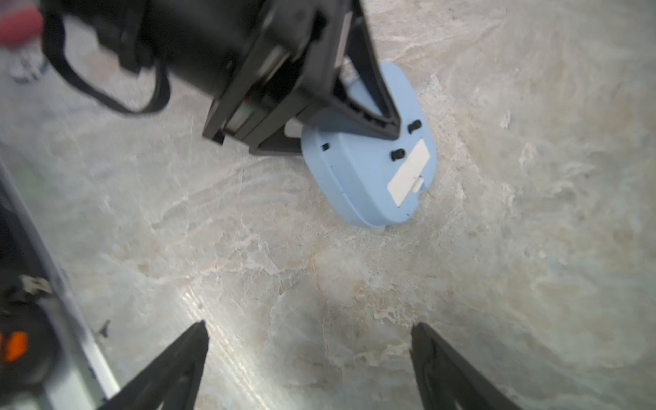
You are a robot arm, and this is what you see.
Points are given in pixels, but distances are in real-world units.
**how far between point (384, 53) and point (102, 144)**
Roughly 11.8 in.

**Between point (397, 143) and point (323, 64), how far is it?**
Roughly 3.2 in.

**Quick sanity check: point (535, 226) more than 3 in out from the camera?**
Yes.

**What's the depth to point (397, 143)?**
Roughly 5.9 in.

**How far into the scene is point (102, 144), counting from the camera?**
Roughly 8.6 in.

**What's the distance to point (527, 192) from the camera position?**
Roughly 8.0 in.

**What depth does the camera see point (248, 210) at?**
Roughly 7.8 in.

